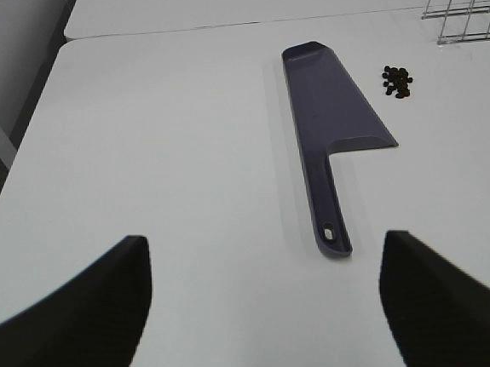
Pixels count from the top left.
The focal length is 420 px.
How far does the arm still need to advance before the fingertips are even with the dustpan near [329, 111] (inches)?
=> 15.9
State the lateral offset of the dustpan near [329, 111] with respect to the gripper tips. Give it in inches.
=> right 3.4
